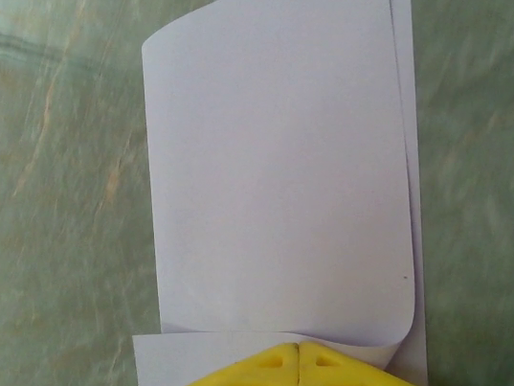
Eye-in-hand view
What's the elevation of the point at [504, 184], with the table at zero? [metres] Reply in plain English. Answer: It's 0.000 m up.
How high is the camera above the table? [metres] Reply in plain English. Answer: It's 0.074 m up.
